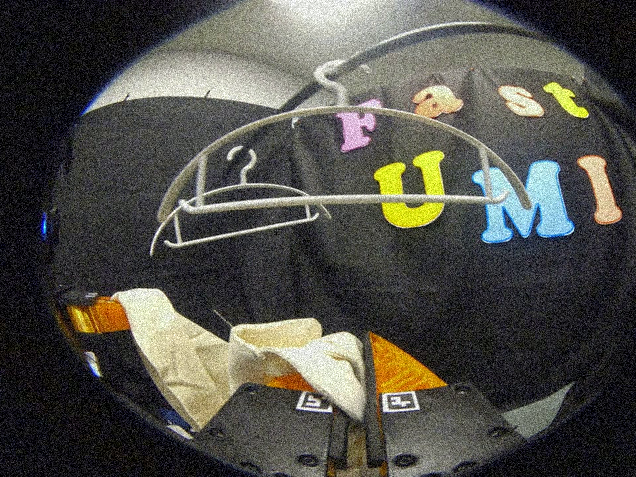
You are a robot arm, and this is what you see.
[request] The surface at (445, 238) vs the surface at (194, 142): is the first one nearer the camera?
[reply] Yes.
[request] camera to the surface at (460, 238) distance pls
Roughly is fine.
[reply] 61 cm.
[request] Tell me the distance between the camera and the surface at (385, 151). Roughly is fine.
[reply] 89 cm.
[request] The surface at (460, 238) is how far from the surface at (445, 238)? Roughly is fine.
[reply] 6 cm.
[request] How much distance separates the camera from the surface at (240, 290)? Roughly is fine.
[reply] 104 cm.
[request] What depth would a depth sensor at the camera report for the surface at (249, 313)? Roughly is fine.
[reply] 102 cm.
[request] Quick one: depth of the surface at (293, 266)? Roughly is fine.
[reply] 111 cm.
